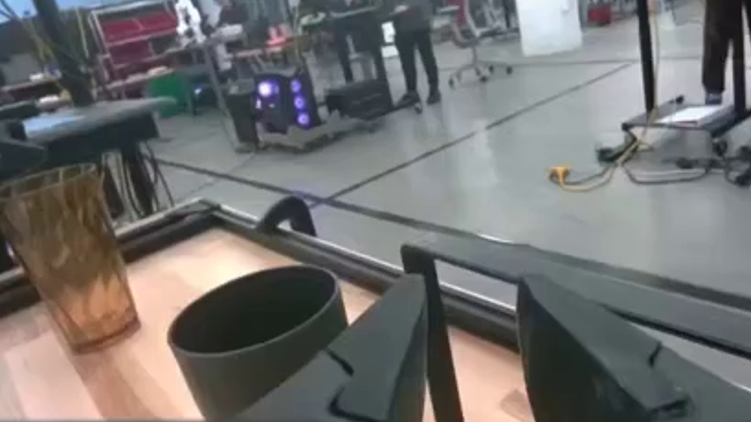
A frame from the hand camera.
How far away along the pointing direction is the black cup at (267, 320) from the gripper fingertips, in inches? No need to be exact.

7 in along the approach axis.

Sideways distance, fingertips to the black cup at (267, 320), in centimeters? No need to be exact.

About 9 cm to the left.

